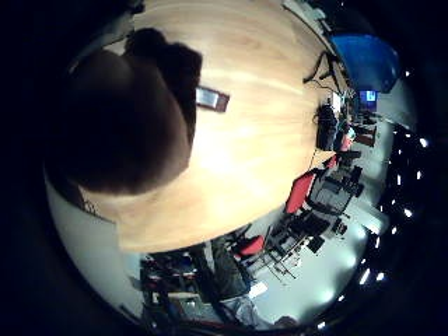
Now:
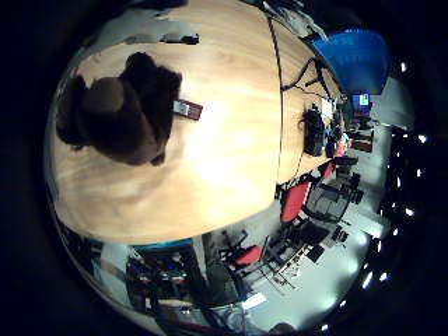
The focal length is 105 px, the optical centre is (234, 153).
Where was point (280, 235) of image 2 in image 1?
[282, 225]
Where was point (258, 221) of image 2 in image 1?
hidden
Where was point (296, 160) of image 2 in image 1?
[309, 156]
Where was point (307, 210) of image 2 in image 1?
[310, 202]
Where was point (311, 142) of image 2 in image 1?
[324, 137]
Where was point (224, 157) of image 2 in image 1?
[248, 156]
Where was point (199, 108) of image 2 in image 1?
[226, 98]
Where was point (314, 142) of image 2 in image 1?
[326, 137]
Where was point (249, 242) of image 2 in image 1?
[253, 232]
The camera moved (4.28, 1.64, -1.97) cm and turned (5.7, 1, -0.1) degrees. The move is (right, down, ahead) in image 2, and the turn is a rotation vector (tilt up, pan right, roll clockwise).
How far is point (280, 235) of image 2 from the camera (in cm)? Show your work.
In image 1: (282, 225)
Lens distortion: too large to triangulate
Depth ~ 229.2 cm
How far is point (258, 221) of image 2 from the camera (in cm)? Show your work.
In image 1: hidden, so can't triangulate
Depth ~ 156.6 cm
